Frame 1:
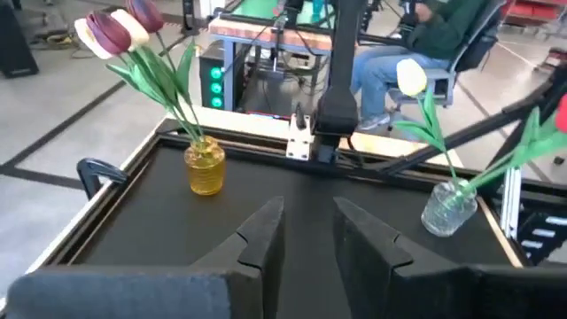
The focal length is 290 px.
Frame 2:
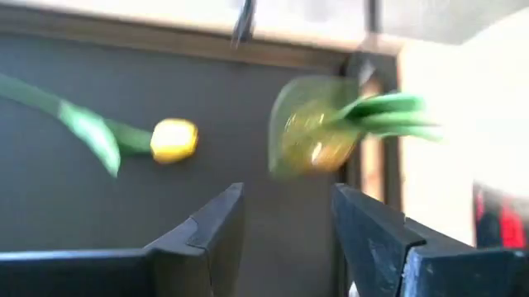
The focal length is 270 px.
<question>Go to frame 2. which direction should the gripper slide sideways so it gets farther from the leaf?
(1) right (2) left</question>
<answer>(1) right</answer>
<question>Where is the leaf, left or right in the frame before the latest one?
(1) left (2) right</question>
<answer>(2) right</answer>
